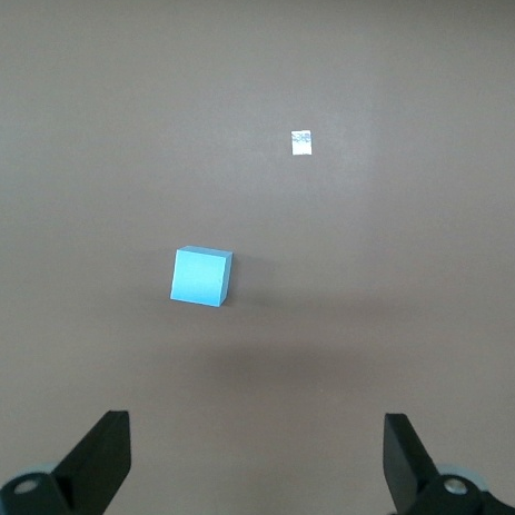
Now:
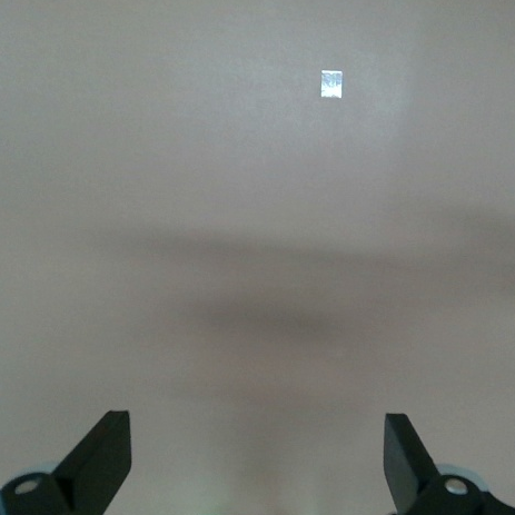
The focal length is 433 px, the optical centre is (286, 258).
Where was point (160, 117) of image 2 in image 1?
[146, 186]
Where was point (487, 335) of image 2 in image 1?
[482, 369]
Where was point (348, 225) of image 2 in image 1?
[331, 271]
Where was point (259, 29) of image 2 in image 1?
[231, 100]
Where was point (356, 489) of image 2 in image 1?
out of view
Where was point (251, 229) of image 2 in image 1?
[239, 283]
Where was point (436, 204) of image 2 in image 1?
[413, 244]
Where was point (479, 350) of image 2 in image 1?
[476, 385]
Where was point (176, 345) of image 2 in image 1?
[174, 402]
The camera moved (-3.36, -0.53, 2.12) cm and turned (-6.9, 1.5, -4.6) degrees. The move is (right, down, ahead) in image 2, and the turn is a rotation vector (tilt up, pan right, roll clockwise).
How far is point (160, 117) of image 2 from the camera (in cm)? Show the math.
In image 1: (146, 186)
Lens distortion: small
With the camera's turn undone = (146, 186) rotated by (6.9, -1.5, 4.6) degrees = (138, 118)
Shift in x = 138 − 160 = -22 px
Pixels from centre = 138 − 286 = -148 px
Depth = (focal length × move right − pixels from centre × move ahead) ÷ shift = (433 × (-3.36) − (-148) × 2.12) ÷ (-22) = (-1454.88 − (-313.76)) ÷ (-22) = -1141.12 ÷ (-22) = 51.9 cm
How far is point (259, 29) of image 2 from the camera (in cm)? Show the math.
In image 1: (231, 100)
Lens distortion: small
With the camera's turn undone = (231, 100) rotated by (6.9, -1.5, 4.6) degrees = (232, 33)
Shift in x = 232 − 259 = -27 px
Pixels from centre = 232 − 286 = -54 px
Depth = (focal length × move right − pixels from centre × move ahead) ÷ shift = (433 × (-3.36) − (-54) × 2.12) ÷ (-27) = (-1454.88 − (-114.48)) ÷ (-27) = -1340.4 ÷ (-27) = 49.6 cm
